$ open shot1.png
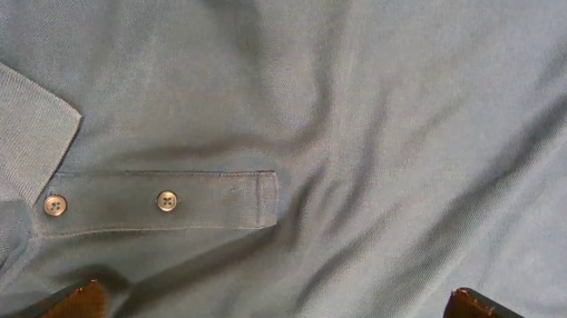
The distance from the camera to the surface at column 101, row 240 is 8.4 inches.
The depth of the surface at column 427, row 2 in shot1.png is 9.8 inches.
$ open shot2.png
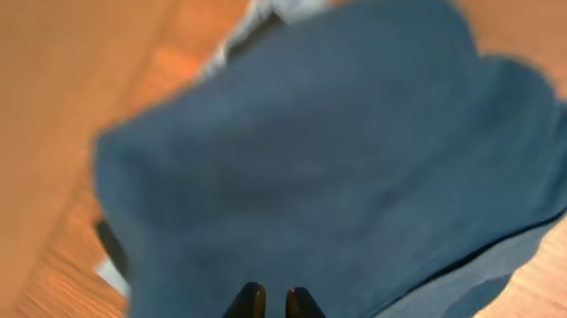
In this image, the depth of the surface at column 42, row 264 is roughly 15.8 inches.
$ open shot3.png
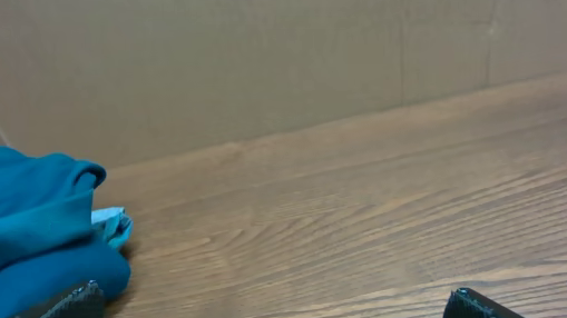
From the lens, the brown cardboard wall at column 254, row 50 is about 22.2 inches away.
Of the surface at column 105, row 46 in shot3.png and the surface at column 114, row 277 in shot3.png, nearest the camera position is the surface at column 114, row 277 in shot3.png.
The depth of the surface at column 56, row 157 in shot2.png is 16.2 inches.
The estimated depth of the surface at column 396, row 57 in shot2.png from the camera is 12.1 inches.
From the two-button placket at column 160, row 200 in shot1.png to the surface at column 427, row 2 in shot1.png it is 8.6 inches.
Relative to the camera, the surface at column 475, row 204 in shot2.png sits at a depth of 11.3 inches.
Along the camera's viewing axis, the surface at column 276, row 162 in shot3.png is 20.7 inches out.
